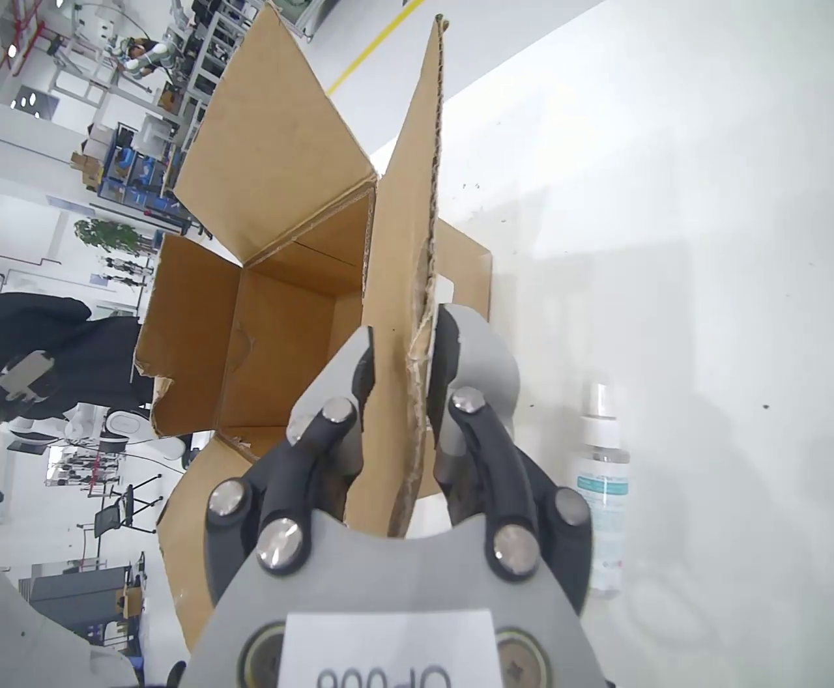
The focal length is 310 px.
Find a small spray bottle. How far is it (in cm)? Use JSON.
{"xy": [601, 464], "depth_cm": 20.8}
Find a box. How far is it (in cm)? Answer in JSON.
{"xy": [334, 249], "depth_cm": 34.7}
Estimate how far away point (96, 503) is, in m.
4.376
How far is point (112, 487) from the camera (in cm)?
450.4
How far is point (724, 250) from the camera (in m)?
0.193
